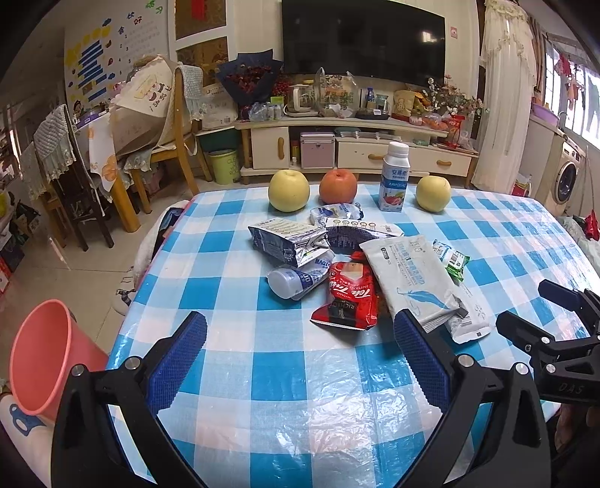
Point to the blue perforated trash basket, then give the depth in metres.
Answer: I can't tell, because I don't see any blue perforated trash basket.
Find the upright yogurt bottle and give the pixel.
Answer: (394, 178)
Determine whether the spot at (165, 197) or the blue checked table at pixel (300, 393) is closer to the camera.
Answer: Closer: the blue checked table at pixel (300, 393)
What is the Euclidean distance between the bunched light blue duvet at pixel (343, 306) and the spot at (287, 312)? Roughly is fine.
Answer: There isn't a bunched light blue duvet in this view.
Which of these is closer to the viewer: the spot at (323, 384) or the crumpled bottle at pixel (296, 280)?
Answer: Going with the spot at (323, 384).
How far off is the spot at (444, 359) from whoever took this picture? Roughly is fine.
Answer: I'd estimate 0.07 metres.
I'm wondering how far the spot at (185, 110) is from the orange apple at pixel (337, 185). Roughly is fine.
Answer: Looks like 1.19 metres.
